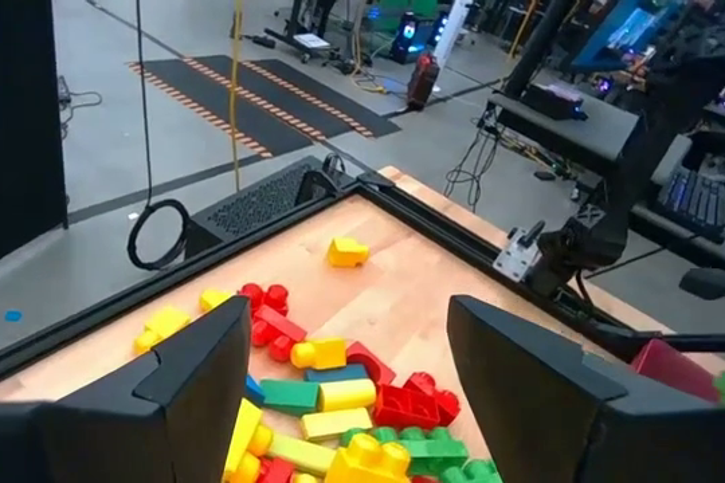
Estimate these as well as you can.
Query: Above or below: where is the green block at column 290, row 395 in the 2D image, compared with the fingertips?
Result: below
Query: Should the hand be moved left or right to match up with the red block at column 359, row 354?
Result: right
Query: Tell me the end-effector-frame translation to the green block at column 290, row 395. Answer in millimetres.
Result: left 28 millimetres, down 244 millimetres, forward 274 millimetres
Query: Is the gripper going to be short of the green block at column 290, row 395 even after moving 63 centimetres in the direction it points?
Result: no
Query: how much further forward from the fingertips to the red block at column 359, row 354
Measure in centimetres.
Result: roughly 33.5 centimetres
